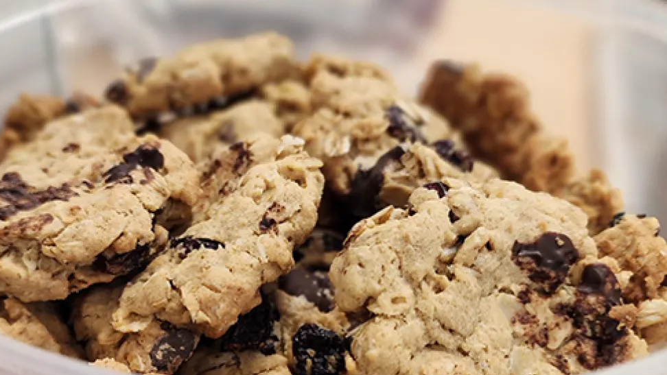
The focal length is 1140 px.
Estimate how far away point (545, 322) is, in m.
0.228
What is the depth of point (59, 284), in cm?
23.6
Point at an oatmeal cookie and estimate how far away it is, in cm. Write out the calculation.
Location: (478, 293)
Edges: (335, 293), (635, 310)
Span in the image = sqrt((635 - 335)^2 + (310 - 293)^2) = 300 px
True span: about 6.0 cm
Distance = focal length * true span / span in the image = 1140 * 6.0 / 300 = 22.8 cm
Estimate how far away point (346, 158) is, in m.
0.264
